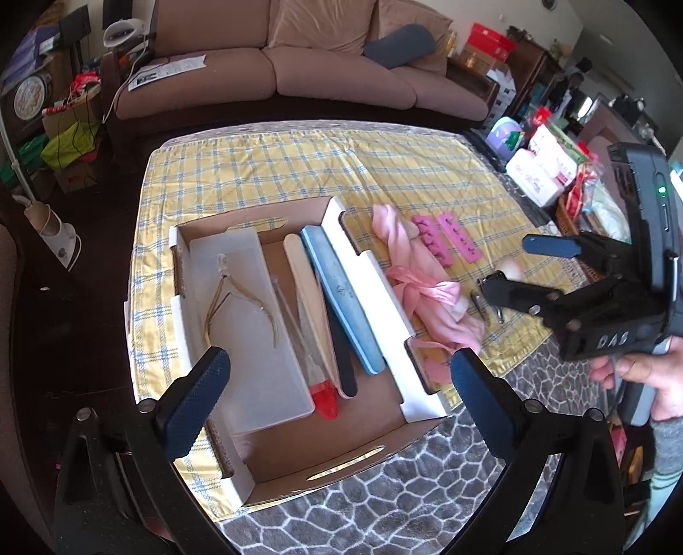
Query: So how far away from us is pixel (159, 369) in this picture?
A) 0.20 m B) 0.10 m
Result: A) 0.20 m
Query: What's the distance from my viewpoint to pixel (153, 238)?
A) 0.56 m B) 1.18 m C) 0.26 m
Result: C) 0.26 m
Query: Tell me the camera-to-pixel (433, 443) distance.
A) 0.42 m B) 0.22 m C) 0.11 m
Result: B) 0.22 m
